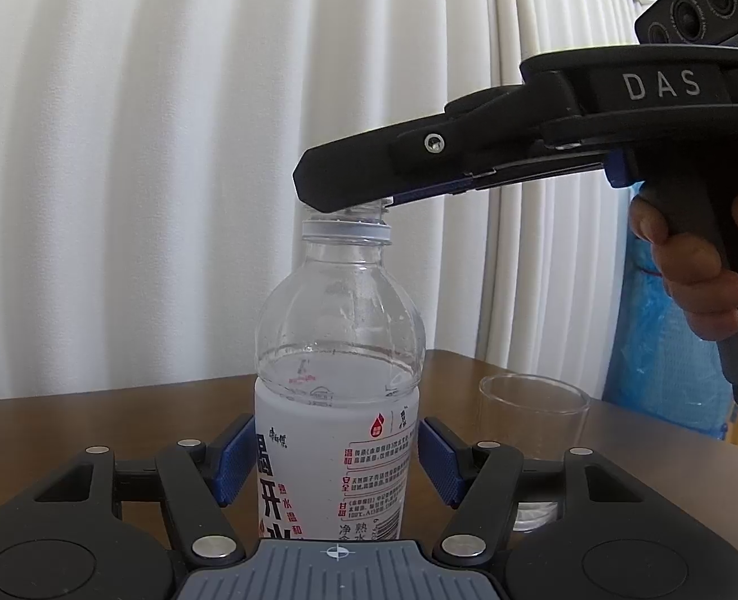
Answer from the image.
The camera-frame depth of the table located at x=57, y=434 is 0.27 m.
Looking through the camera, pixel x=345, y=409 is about 0.12 m away.
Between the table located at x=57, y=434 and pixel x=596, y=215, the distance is 1.19 m.
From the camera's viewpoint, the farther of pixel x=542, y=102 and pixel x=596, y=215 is pixel x=596, y=215.
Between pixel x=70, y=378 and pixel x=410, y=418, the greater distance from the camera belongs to pixel x=70, y=378.
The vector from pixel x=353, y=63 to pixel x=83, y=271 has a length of 0.45 m.
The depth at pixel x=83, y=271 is 0.37 m.
